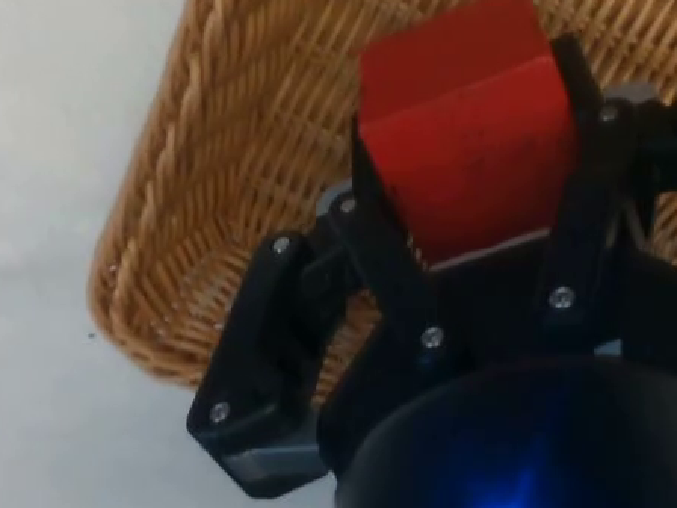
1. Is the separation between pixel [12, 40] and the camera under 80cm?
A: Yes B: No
A
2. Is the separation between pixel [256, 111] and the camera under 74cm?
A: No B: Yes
B
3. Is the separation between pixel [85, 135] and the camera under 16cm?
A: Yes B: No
B
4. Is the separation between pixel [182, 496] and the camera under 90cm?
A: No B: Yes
B
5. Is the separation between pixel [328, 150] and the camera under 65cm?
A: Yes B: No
A
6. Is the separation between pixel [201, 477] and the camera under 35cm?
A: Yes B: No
B
